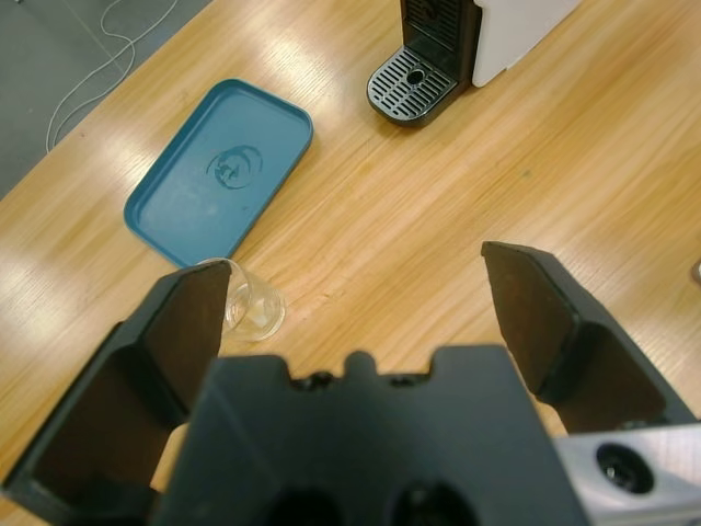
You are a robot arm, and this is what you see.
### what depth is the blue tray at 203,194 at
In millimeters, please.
406 mm.

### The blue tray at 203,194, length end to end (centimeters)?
24.0 cm.

